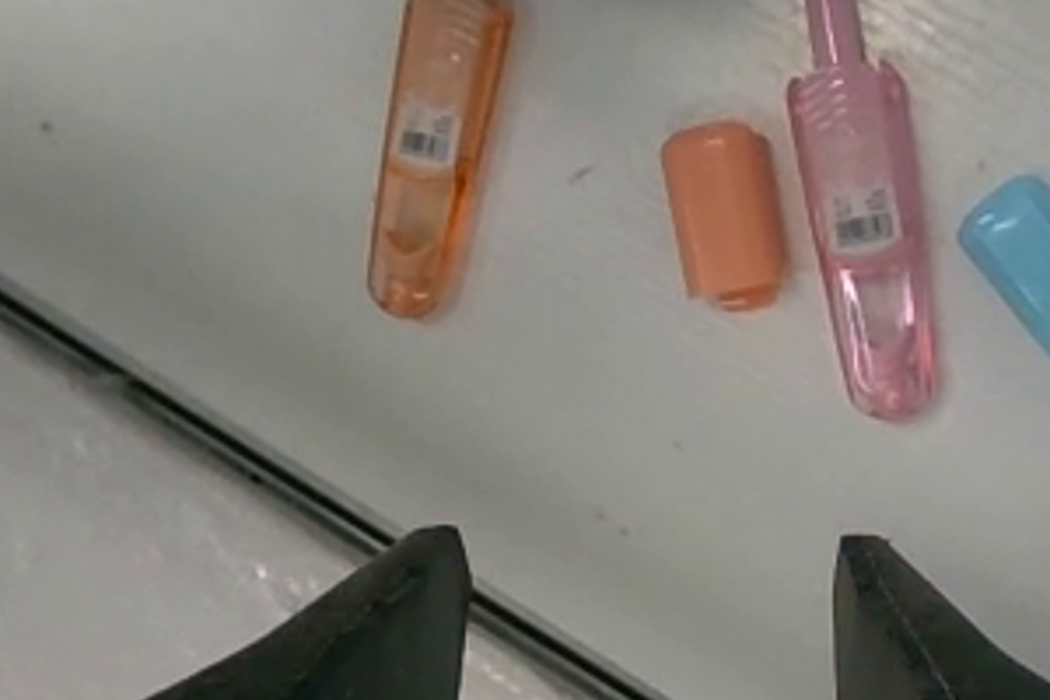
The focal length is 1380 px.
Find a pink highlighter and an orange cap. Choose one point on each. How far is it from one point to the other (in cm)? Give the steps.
Pink highlighter: pixel (848, 103), depth: about 32.1 cm
Orange cap: pixel (722, 190), depth: about 32.6 cm
Offset across the image: about 3.5 cm
Depth offset = 32.6 - 32.1 = 0.5 cm
Distance = sqrt(offset across the image^2 + depth offset^2) = sqrt(3.5^2 + 0.5^2) = 3.5 cm
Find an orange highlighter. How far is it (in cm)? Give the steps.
Pixel: (460, 22)
Edges: (396, 84), (493, 100)
Span in the image = sqrt((493 - 396)^2 + (100 - 84)^2) = 98 px
Real span: about 2.5 cm
Depth = focal length * real span / span in the image = 1380 * 2.5 / 98 = 35.2 cm
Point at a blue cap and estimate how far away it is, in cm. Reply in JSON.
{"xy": [1027, 239], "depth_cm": 31.1}
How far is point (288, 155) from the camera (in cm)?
37.1
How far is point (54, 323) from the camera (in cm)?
39.9
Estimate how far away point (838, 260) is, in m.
0.324
